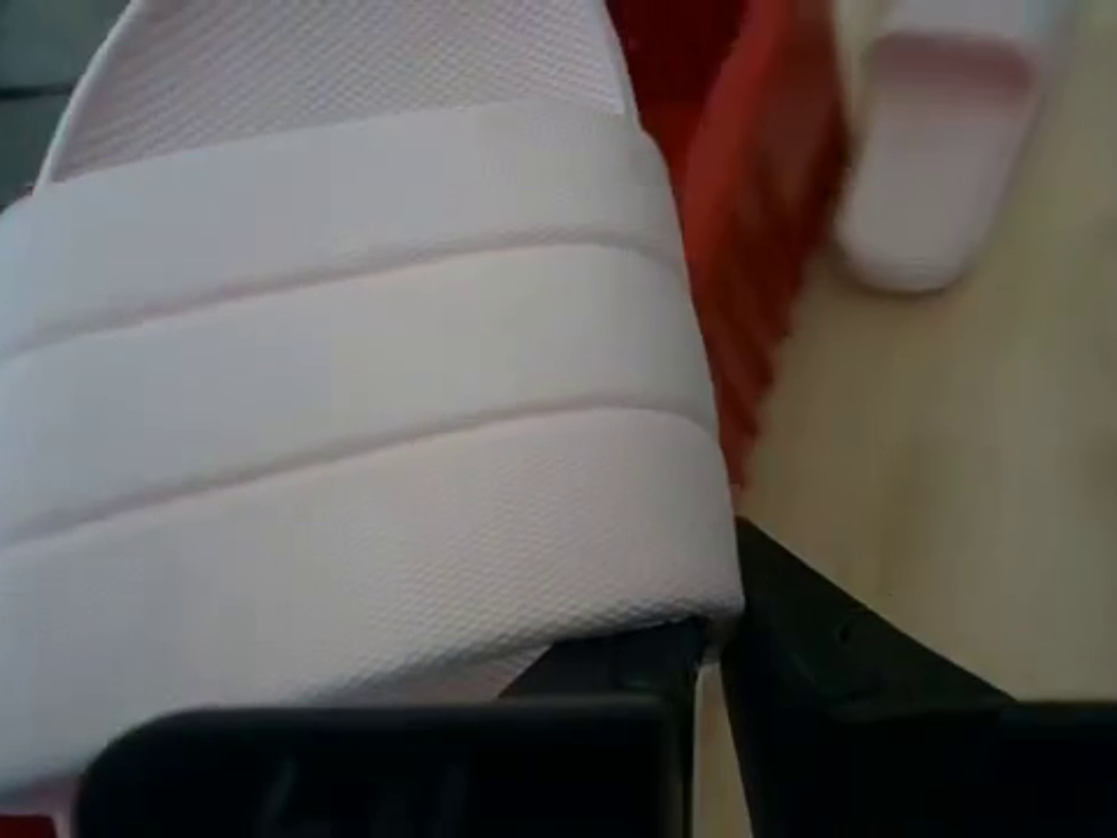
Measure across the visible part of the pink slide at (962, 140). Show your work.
Actual size: about 9.5 cm
Opposite edges: (869, 111), (1017, 158)
Size in pixels = sqrt((1017 - 869)^2 + (158 - 111)^2) = 155 px
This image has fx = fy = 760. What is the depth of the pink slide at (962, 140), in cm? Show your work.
Distance from the camera = focal length * actual size / size in pixels = 760 * 9.5 / 155 = 46.6 cm
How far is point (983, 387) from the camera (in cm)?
41.0
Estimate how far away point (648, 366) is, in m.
0.090
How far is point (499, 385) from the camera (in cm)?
8.4
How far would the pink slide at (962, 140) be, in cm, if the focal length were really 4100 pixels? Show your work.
Distance from the camera = focal length * actual size / size in pixels = 4100 * 9.5 / 155 = 251.3 cm
